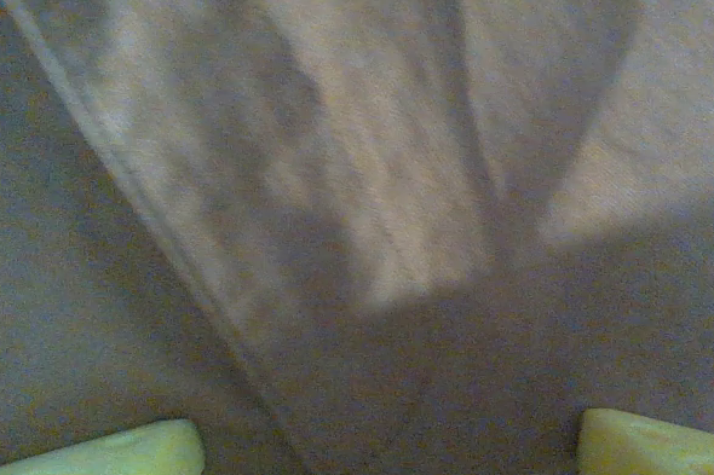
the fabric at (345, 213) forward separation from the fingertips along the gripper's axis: 1.5 cm.
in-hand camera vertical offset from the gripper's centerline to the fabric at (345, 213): 4.2 cm up.
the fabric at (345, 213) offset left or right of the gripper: 0.7 cm left.
